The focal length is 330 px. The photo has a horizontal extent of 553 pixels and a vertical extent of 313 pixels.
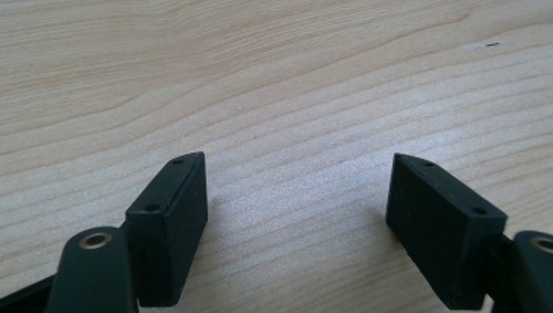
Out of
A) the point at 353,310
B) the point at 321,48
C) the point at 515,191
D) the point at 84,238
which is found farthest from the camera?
the point at 321,48

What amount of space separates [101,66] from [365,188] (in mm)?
121

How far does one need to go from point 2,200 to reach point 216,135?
7.6cm

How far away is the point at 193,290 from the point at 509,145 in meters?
0.123

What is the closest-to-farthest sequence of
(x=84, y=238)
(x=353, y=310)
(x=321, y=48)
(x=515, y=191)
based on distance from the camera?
1. (x=84, y=238)
2. (x=353, y=310)
3. (x=515, y=191)
4. (x=321, y=48)

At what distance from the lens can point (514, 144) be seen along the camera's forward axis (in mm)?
126

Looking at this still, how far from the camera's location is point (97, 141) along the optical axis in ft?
0.402

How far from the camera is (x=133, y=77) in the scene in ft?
0.454

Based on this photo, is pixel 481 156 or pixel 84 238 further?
pixel 481 156

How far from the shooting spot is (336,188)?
115 millimetres

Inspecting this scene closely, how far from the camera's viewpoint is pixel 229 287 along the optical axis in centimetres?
9.8

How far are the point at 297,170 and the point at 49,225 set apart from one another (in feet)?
0.278

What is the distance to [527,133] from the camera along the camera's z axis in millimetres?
128

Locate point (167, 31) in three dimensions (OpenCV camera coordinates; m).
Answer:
(-0.051, -0.058, 0.153)

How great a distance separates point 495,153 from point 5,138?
184 mm

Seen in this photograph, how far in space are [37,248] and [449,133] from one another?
149mm

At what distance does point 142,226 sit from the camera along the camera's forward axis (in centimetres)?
6.5

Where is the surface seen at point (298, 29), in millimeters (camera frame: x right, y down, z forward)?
(10, -59, 155)

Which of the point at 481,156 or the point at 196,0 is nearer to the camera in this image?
the point at 481,156

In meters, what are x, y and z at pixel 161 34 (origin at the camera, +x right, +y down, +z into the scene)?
(-0.053, -0.057, 0.152)

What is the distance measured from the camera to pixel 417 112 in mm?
132

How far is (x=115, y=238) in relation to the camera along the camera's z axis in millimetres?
63

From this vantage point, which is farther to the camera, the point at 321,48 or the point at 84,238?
the point at 321,48
